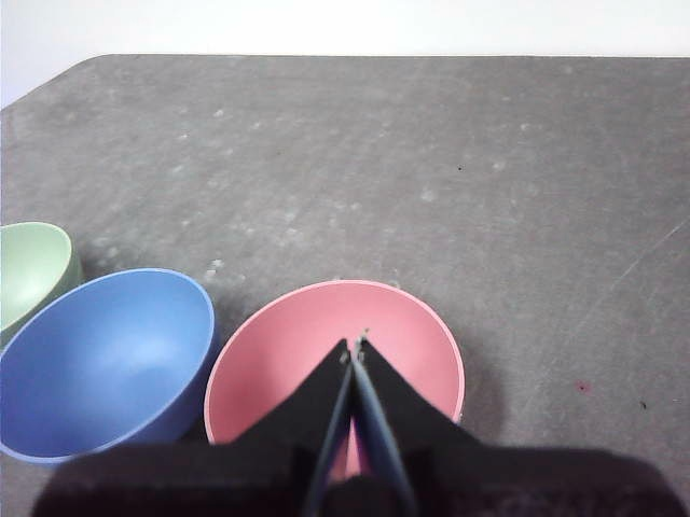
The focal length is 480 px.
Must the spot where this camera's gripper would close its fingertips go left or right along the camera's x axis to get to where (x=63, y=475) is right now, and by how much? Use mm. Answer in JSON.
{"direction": "left", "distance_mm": 32}

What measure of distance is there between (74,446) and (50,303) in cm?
11.0

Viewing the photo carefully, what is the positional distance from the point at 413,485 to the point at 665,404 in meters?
0.321

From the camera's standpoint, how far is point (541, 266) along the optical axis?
0.413 metres

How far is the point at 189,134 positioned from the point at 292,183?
215mm

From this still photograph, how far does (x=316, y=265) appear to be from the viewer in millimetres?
453

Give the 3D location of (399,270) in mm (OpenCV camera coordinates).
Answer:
(41, 12, 432)

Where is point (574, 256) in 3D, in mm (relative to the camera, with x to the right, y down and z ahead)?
(188, 0, 416)

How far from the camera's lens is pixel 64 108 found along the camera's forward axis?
0.797 meters

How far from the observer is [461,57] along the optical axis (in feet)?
2.394

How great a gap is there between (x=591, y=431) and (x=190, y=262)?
0.371m

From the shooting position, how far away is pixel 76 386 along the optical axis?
1.196 feet

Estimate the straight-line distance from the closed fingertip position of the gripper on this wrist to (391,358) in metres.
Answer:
0.213

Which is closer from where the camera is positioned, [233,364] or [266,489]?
[266,489]

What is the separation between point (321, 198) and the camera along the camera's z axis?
0.526m

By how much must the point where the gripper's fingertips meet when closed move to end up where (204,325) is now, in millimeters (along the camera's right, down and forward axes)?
(-111, 25, 228)

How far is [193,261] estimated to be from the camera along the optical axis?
1.579ft

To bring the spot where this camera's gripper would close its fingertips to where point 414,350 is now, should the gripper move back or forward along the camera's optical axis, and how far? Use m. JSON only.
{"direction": "forward", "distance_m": 0.190}

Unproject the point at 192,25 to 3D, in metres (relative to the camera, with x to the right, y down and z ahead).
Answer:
(-0.282, -0.406, 0.854)

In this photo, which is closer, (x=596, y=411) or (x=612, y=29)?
(x=596, y=411)

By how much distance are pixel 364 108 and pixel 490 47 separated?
22.2 cm

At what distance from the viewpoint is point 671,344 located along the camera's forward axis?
345 mm

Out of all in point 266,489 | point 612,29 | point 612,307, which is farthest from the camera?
point 612,29

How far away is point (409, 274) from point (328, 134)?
0.898ft

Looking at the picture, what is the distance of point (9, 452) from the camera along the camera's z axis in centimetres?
27.1

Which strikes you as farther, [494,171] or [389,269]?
[494,171]

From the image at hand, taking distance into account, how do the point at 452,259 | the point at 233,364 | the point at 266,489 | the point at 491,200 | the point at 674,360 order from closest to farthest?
the point at 266,489
the point at 233,364
the point at 674,360
the point at 452,259
the point at 491,200
